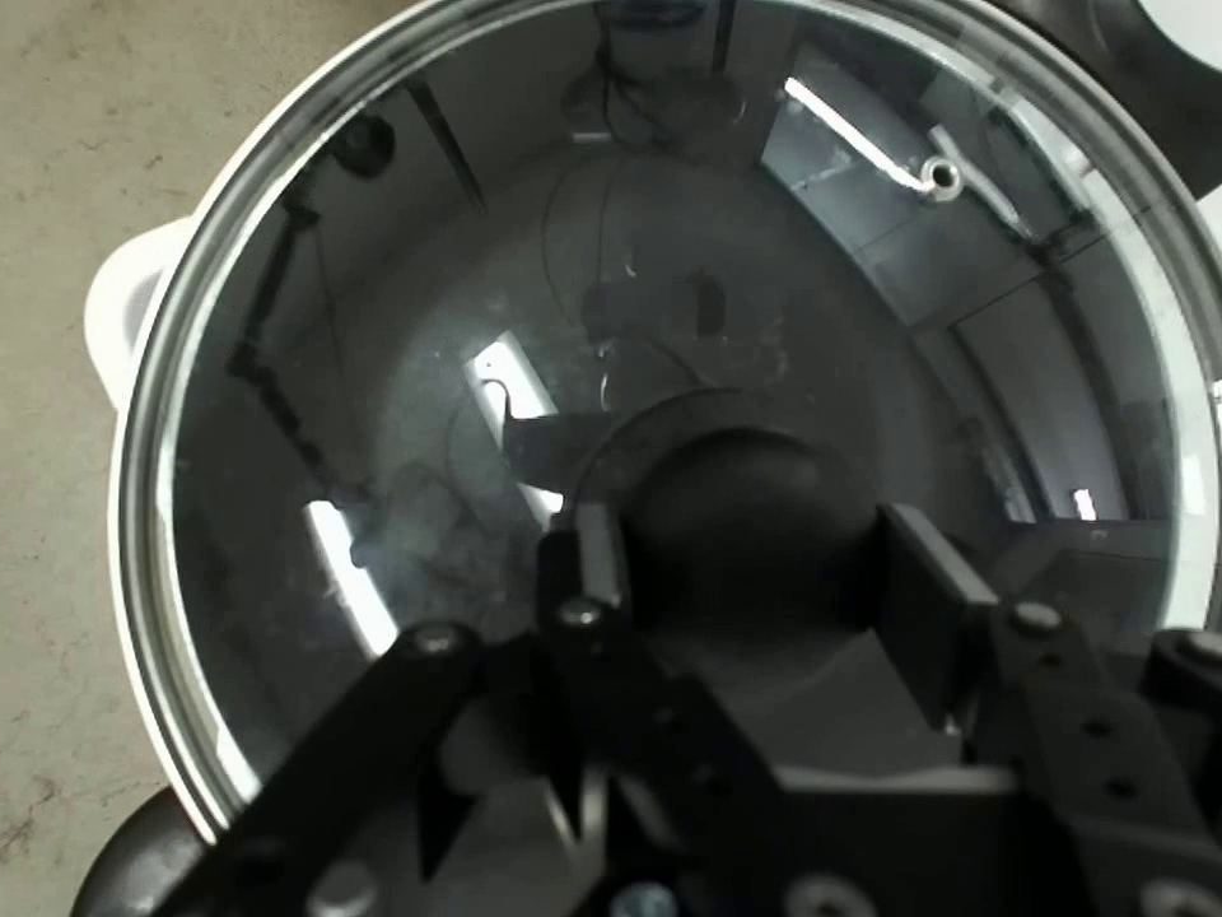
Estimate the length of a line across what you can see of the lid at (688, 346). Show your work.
Physical size ≈ 25.2 cm
Endpoints: (120, 457), (1210, 245)
Size in pixels = sqrt((1210 - 120)^2 + (457 - 245)^2) = 1110 px
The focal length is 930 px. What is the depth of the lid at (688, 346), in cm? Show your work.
Distance = focal length * physical size / size in pixels = 930 * 25.2 / 1110 = 21.1 cm
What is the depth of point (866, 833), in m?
0.090
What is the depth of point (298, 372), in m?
0.227
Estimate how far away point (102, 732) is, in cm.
109.3
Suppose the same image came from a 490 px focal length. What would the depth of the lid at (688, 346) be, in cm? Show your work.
Distance = focal length * physical size / size in pixels = 490 * 25.2 / 1110 = 11.1 cm
